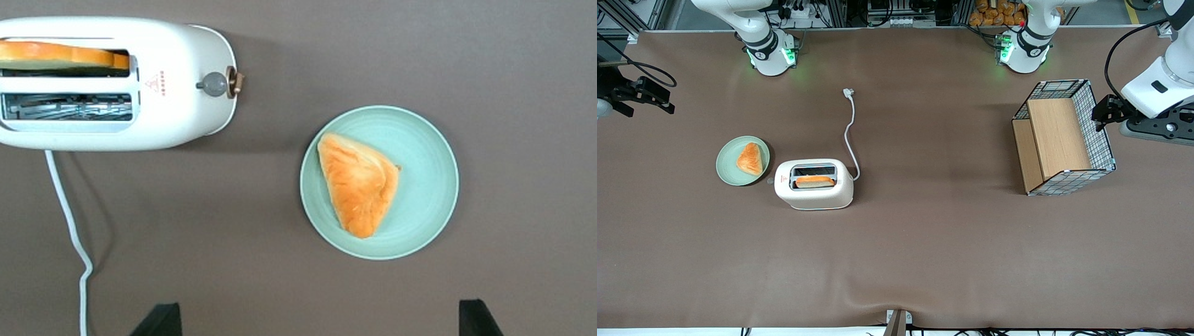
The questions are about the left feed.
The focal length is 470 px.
Measured along the approach axis, the fingertips are short of the toaster button at (x=215, y=82) by 31.6 centimetres.
From the hand camera's perspective, the cream-white toaster at (x=172, y=105) is offset from the gripper centerline by 4.4 centimetres up.
The cream-white toaster at (x=172, y=105) lies at roughly 44.7 centimetres from the camera.
The remaining forward travel before the fingers are even with the triangular pastry at (x=358, y=182) is 40.9 centimetres.
Relative to where the jaws point in the wrist view, the toaster button at (x=215, y=82) is 6.5 centimetres up.
